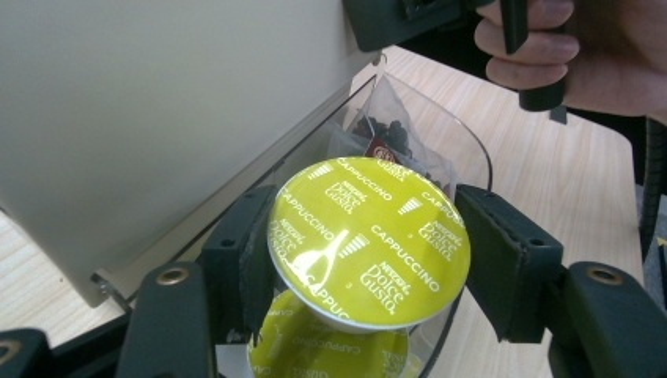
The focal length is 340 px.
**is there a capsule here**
yes

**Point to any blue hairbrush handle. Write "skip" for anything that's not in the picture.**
skip

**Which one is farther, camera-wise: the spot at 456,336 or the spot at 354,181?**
spot at 456,336

